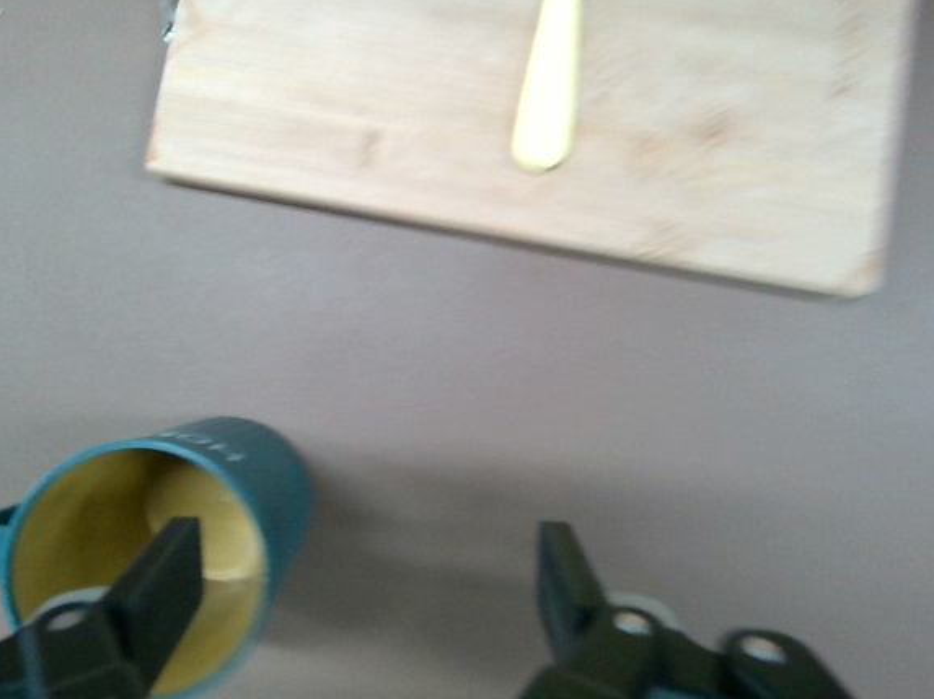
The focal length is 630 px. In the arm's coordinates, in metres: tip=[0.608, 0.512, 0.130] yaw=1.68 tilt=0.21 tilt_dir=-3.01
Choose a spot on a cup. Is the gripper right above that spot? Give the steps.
Cup: pixel (52, 548)
Going straight down, the gripper lands at: (394, 463)
Error right in the image ≈ -0.119 m
Error up in the image ≈ -0.018 m
Image right, in the arm's axes = (cos(yaw), sin(yaw)) = (cos(1.68), sin(1.68)) = (-0.109, 0.994)
Image up, in the arm's axes = (-sin(yaw), cos(yaw)) = (-0.994, -0.109)
Move = error right · image right + error up · image up = -0.119 · (-0.109, 0.994) + (-0.018) · (-0.994, -0.109) = (0.031, -0.116) m
Goal = tip + move = (0.608, 0.512) + (0.031, -0.116) = (0.639, 0.396) m
Distance to move = √(0.031² + (-0.116)²) = 0.120 m
Lined up (within 0.02 m)? 0.120 ≥ 0.02, so no
